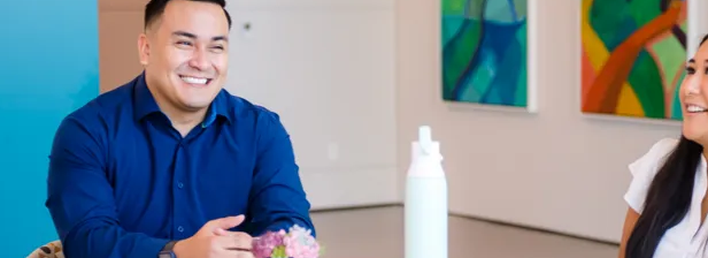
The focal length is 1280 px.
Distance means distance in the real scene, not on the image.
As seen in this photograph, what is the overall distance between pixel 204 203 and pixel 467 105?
4.85 m

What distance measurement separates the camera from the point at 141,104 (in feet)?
8.91

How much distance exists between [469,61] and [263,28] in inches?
49.5

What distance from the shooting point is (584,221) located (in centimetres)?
663

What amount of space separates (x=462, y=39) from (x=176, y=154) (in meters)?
4.88

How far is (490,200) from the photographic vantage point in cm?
738

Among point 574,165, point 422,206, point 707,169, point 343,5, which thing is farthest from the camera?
point 343,5

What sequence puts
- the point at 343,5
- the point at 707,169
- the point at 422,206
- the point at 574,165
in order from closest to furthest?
the point at 422,206 < the point at 707,169 < the point at 574,165 < the point at 343,5

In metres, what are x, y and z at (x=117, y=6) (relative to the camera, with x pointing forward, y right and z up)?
(7.59, -1.38, 0.72)

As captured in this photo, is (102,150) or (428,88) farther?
(428,88)

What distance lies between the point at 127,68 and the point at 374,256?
7.39 ft

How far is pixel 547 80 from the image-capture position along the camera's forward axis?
6.88 meters

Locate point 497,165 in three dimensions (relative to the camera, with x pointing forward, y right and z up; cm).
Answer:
(730, 82, -21)

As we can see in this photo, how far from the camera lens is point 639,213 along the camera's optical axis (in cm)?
260

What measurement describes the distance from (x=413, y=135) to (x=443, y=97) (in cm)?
41

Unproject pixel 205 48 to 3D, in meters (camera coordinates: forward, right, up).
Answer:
(2.78, -0.32, 0.17)

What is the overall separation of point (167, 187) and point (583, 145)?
4.23 m

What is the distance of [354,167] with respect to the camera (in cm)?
806

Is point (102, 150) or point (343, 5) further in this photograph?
point (343, 5)

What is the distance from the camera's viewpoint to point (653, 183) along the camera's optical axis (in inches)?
101

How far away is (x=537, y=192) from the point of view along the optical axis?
22.9 ft

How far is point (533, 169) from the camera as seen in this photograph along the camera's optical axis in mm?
7003

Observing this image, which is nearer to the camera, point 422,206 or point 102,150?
point 422,206
